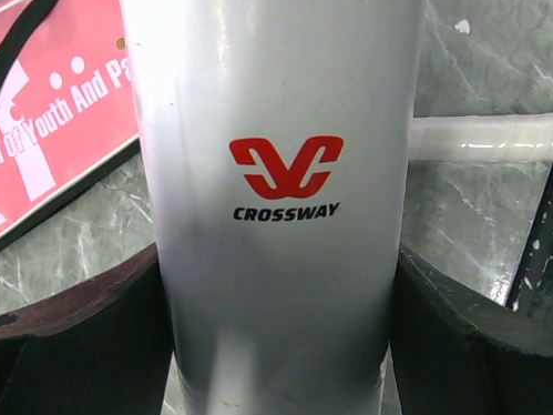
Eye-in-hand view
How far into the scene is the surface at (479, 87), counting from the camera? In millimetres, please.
255 millimetres
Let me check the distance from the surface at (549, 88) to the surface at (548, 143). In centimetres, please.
4 centimetres
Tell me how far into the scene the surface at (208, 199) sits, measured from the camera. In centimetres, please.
8 centimetres
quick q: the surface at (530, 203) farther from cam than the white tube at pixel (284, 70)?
yes
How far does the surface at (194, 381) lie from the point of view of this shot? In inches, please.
4 inches
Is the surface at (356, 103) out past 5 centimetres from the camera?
yes
